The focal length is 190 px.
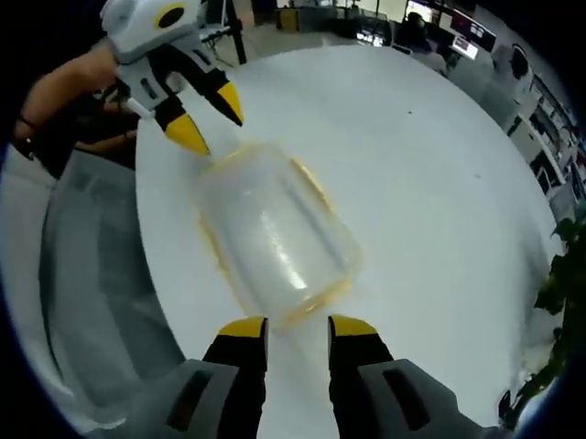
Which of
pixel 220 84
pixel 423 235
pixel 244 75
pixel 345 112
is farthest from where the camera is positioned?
pixel 244 75

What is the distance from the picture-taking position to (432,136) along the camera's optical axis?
305 millimetres

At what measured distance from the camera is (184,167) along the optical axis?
28.8 cm

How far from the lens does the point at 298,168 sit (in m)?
0.273

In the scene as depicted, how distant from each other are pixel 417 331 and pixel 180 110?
1.149 ft

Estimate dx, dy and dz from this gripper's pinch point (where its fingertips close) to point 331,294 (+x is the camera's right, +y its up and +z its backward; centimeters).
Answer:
(3.0, -2.5, -8.1)

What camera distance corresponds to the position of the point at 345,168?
271 mm

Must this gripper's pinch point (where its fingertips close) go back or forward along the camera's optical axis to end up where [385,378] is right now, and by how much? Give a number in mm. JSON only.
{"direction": "back", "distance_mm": 83}

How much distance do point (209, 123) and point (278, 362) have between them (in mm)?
425

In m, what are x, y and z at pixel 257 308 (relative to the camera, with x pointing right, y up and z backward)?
(-0.043, -0.096, -0.205)

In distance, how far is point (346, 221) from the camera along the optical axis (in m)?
0.240

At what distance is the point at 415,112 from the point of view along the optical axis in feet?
1.107

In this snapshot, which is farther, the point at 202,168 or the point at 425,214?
the point at 202,168

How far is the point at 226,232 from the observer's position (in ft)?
0.788

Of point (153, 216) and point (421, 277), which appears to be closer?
point (421, 277)

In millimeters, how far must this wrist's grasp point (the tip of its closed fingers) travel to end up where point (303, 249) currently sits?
105

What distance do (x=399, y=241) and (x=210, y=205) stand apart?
264 mm

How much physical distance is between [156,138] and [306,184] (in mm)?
380

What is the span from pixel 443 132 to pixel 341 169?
0.311m

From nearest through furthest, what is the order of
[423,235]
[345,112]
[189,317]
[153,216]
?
1. [189,317]
2. [423,235]
3. [153,216]
4. [345,112]

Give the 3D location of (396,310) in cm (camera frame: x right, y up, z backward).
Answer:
(12.3, -10.4, -19.6)

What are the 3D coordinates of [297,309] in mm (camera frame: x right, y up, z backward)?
(2, -95, -204)

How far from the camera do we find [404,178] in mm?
264

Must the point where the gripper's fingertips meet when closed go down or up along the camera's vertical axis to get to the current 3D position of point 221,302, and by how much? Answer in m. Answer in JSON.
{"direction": "down", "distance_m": 0.038}

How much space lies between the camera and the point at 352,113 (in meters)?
0.324

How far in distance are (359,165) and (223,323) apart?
286 mm

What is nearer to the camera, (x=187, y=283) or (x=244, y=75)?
(x=187, y=283)
